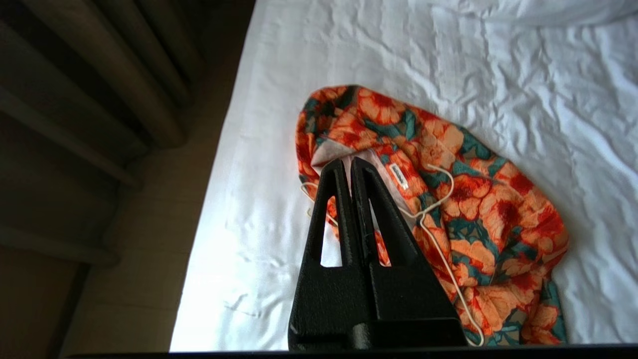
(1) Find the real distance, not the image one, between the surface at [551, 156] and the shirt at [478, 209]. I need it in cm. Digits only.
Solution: 22.1
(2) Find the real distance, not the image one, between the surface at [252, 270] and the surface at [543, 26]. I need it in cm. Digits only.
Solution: 87.0
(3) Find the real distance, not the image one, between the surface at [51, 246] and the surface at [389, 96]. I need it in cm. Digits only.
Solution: 113.6
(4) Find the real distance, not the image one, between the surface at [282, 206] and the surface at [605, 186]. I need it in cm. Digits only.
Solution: 61.9
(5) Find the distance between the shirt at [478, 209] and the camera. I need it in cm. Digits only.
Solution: 56.7
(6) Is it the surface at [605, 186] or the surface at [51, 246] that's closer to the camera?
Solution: surface at [605, 186]
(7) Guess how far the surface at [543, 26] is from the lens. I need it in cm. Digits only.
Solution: 76.9
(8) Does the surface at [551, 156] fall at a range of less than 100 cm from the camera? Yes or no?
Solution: yes
